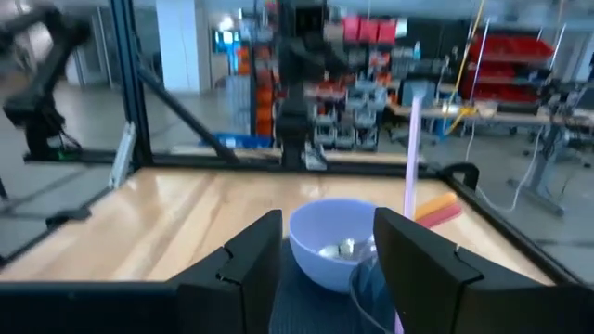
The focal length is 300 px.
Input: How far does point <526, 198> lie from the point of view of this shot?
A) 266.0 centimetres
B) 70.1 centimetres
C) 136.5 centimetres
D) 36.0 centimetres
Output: A
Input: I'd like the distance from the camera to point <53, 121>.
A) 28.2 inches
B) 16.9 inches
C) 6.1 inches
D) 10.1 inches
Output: A
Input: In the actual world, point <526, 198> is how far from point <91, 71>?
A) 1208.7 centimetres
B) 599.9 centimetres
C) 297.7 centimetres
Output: B
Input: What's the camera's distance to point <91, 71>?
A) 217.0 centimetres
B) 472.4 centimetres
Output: B
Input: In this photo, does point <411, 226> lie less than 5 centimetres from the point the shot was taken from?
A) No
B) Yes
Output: A
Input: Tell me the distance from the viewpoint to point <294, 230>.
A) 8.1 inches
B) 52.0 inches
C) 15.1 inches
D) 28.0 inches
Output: C
